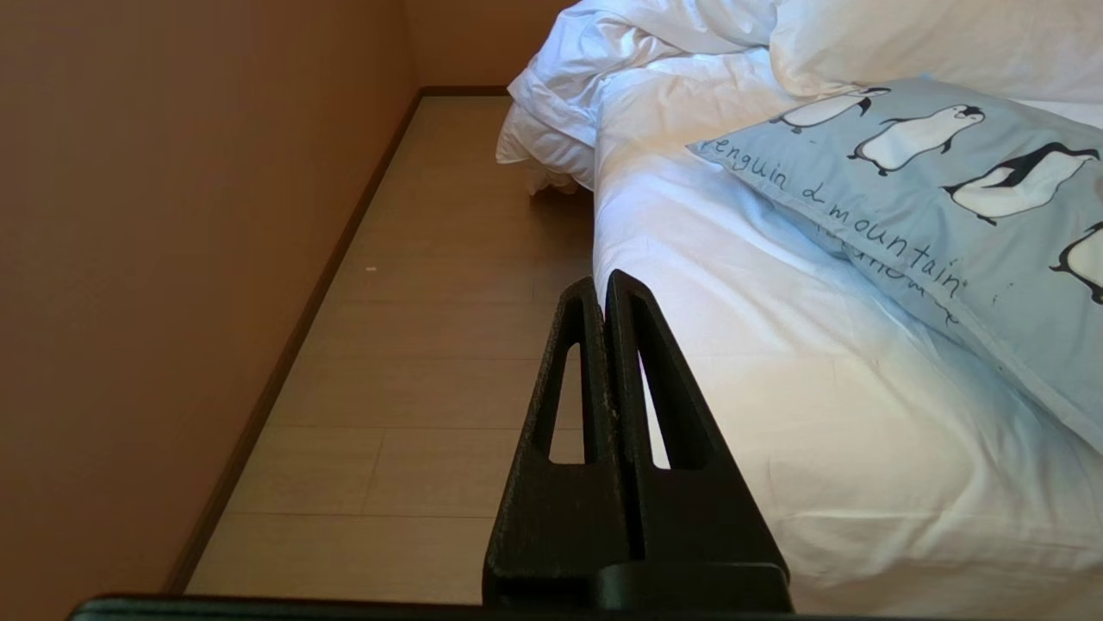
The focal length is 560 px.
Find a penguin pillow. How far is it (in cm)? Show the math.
Pixel: (931, 173)
Edge pixels: (894, 301), (1034, 108)
Span in the image = sqrt((1034 - 894)^2 + (301 - 108)^2) = 238 px
Physical span ≈ 23.5 cm
Depth = focal length * physical span / span in the image = 560 * 23.5 / 238 = 55.3 cm
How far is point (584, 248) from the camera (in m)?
1.692
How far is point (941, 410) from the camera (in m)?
0.488
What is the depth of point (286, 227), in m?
1.358
